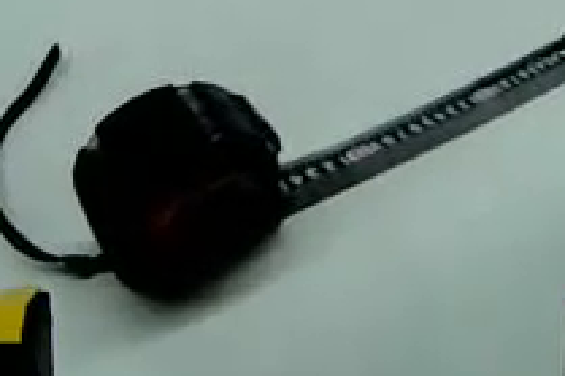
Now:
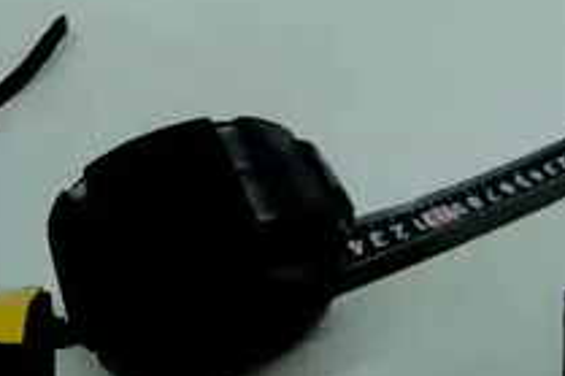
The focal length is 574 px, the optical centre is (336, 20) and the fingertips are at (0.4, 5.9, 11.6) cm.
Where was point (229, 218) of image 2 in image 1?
[195, 153]
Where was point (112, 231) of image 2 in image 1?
[119, 171]
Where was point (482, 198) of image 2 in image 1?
[395, 137]
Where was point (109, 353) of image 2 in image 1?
[123, 270]
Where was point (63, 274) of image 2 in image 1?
[88, 212]
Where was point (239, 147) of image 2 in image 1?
[193, 100]
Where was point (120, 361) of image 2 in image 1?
[130, 275]
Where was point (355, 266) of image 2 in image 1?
[296, 193]
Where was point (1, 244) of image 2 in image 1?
[35, 209]
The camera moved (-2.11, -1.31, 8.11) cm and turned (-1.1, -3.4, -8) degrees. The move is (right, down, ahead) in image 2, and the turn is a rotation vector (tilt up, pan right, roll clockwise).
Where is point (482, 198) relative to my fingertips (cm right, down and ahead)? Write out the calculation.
In image 1: (395, 137)
Lens distortion: too large to triangulate
Depth: about 24.3 cm
Right of the camera: about 6.6 cm
Down from the camera: about 8.0 cm
From the fingertips = (right, down, depth) - fingertips = (6.6, 8.0, 24.3) - (0.4, 5.9, 11.6) = (6.2, 2.1, 12.7) cm
Would the fingertips close on that exact spot? no
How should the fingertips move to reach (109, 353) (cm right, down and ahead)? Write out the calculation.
In image 1: (123, 270)
Lens distortion: too large to triangulate
Depth: about 12.8 cm
Right of the camera: about -6.2 cm
Down from the camera: about 9.0 cm
From the fingertips = (right, down, depth) - fingertips = (-6.2, 9.0, 12.8) - (0.4, 5.9, 11.6) = (-6.6, 3.1, 1.2) cm
Would the fingertips close on that exact spot? no
